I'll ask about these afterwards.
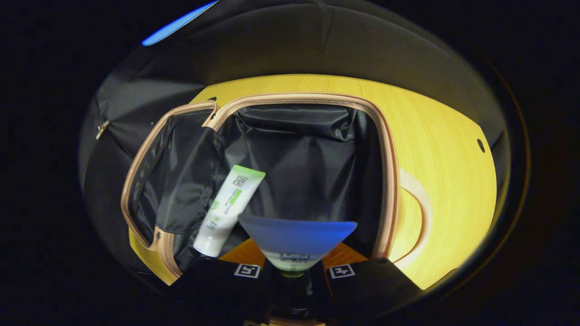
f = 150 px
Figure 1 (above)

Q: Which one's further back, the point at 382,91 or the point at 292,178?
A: point at 382,91
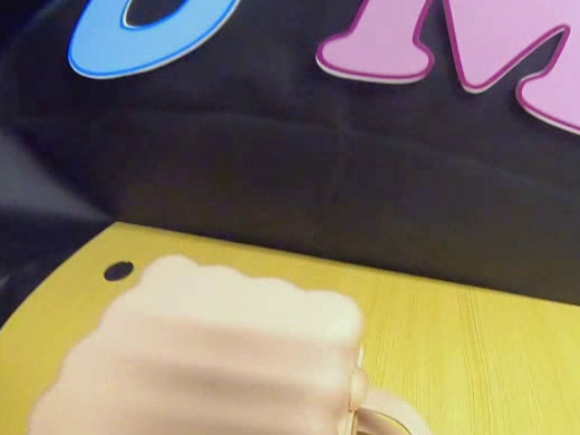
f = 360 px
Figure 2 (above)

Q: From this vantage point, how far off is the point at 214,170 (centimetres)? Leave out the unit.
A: 51.1
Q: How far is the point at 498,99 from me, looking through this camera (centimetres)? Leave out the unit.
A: 32.7
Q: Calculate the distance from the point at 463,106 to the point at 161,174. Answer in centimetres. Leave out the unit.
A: 44.1
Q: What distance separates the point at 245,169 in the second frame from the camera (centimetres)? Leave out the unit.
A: 49.3
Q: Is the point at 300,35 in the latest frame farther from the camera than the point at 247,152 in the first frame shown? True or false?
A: true
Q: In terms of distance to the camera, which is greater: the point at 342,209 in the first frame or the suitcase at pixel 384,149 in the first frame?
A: point at 342,209 in the first frame
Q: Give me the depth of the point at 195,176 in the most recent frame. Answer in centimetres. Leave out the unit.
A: 53.2
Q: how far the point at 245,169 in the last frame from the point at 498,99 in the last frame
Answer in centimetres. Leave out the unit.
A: 32.8
